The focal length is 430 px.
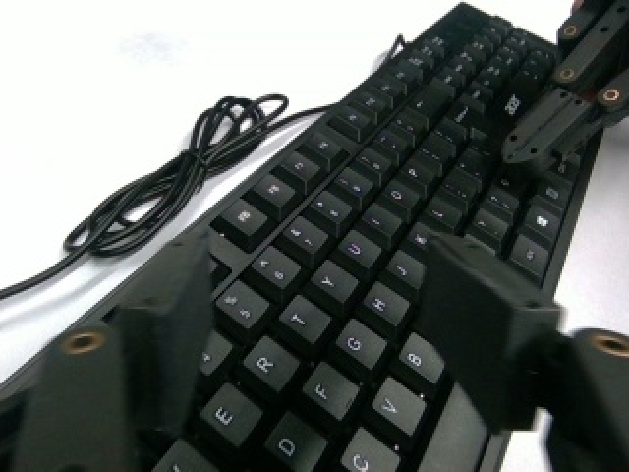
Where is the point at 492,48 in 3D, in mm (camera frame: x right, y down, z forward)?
(120, -128, 299)

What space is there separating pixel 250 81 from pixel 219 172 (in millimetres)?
81

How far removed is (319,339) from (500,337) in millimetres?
72

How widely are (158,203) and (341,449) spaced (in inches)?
4.39

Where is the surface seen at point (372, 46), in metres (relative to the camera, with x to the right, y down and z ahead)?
(0.040, -0.135, 0.306)

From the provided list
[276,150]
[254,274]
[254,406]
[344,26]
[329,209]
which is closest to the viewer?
[254,406]

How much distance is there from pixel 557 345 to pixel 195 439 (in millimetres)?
92

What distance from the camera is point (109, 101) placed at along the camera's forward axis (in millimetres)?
216

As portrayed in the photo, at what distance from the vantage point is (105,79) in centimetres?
22.6

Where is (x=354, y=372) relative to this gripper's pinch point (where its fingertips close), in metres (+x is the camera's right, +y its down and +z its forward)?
(0.012, 0.036, 0.022)

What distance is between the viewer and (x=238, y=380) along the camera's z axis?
12.8 cm

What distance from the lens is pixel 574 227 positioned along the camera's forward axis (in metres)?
0.233

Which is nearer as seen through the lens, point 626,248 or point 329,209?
point 329,209

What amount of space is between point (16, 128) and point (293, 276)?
154mm

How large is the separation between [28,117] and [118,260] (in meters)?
0.099

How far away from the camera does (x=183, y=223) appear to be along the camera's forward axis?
17.9 centimetres

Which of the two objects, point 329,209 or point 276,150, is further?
point 276,150

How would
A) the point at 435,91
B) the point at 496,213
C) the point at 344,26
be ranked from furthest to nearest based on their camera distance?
the point at 344,26
the point at 435,91
the point at 496,213

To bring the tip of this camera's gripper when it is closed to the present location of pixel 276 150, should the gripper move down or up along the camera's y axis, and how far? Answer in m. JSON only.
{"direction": "up", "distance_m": 0.051}

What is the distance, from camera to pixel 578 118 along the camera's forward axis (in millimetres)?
196

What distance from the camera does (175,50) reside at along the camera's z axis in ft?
0.840

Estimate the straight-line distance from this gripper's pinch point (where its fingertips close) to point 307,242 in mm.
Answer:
46

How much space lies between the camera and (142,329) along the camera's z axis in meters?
0.066

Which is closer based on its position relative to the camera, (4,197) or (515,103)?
(4,197)

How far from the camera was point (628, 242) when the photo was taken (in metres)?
0.235

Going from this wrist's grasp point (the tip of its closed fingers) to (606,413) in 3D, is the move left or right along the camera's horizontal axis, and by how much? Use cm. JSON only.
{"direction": "right", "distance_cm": 3.5}

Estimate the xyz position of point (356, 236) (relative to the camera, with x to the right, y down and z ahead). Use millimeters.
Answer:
(16, 0, 168)
